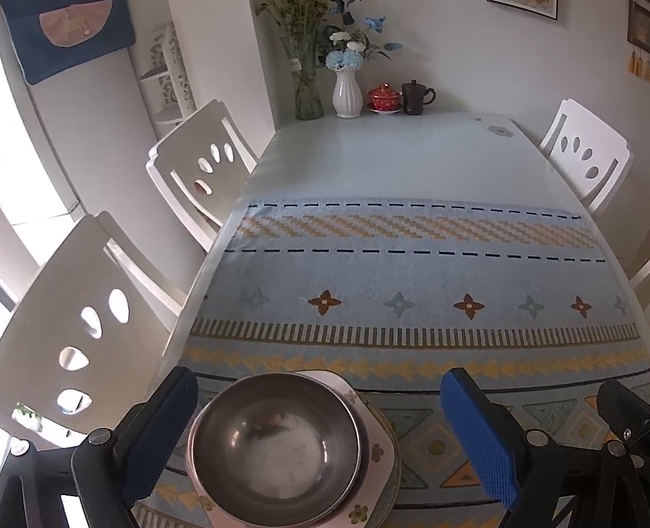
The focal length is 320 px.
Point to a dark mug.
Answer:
[416,96]

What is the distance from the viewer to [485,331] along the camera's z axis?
37.2 cm

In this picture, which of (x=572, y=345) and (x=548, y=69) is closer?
(x=572, y=345)

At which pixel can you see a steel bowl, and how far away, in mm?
[276,447], 217 mm

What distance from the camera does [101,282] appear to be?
0.400m

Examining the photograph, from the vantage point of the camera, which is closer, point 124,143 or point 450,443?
point 450,443

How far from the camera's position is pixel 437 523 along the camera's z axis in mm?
221

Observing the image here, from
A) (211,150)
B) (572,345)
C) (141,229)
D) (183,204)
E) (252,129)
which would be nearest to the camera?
(572,345)

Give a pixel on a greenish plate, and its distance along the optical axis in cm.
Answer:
(390, 486), 22.7 cm

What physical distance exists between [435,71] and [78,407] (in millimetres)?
1213

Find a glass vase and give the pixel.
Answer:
(307, 90)

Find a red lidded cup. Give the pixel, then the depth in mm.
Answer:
(385, 96), 881 mm

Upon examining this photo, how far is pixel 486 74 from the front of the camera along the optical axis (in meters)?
0.833

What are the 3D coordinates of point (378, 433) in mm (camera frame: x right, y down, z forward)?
(49, 151, 256)

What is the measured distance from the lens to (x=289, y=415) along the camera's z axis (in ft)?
0.728

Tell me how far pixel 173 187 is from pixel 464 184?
58.6cm

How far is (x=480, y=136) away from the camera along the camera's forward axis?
793 mm

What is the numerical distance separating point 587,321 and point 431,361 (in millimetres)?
267

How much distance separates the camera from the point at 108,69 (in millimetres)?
763

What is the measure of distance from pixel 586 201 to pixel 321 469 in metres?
0.863

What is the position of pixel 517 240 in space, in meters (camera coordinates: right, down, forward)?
(0.333, -0.044, 0.483)

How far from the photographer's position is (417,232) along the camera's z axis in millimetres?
517

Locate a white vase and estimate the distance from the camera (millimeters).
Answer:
(347, 93), 869 millimeters
